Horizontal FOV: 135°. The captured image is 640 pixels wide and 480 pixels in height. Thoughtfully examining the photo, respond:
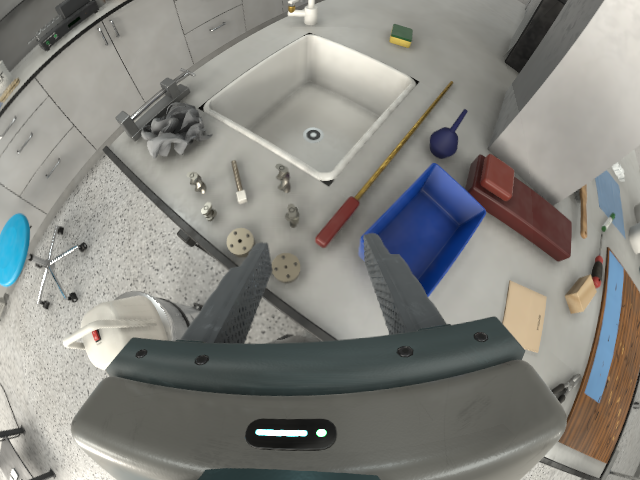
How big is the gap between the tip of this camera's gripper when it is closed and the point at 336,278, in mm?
220

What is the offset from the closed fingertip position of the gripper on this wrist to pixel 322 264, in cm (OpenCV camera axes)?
(0.6, 2.9, 21.8)

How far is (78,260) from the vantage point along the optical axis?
1.253 m

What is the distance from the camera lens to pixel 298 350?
2.87 inches

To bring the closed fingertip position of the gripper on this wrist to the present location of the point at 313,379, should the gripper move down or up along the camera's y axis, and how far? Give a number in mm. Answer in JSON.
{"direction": "down", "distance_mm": 25}

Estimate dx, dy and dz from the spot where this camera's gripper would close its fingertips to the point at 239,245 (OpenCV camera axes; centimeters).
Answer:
(-12.3, -0.1, 20.1)

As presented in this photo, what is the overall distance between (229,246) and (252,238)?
0.127ft

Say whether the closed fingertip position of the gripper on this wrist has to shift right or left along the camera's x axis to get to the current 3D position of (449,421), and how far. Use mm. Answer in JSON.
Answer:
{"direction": "right", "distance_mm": 29}

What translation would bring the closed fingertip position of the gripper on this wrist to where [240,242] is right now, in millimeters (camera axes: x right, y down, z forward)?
(-126, -6, 218)

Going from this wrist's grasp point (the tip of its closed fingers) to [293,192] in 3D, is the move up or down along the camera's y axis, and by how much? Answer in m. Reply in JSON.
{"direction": "up", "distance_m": 0.092}

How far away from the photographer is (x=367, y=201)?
1.528ft

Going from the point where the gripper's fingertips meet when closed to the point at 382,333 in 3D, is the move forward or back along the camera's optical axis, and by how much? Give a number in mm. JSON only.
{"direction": "forward", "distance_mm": 188}

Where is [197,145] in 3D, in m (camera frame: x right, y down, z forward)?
(-0.247, -0.191, 0.488)

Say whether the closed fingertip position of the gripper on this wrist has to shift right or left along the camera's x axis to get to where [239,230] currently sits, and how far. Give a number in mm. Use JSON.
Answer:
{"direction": "left", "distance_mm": 125}

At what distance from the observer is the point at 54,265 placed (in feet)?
3.731

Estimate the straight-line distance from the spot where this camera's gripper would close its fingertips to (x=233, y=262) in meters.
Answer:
0.244

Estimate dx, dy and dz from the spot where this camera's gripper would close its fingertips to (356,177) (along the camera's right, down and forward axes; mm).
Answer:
(69, -123, 272)

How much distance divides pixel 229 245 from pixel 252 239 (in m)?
0.038

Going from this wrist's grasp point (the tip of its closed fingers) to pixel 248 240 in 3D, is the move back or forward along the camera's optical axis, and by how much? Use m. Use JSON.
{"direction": "forward", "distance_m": 0.205}

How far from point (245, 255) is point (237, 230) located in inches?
1.64
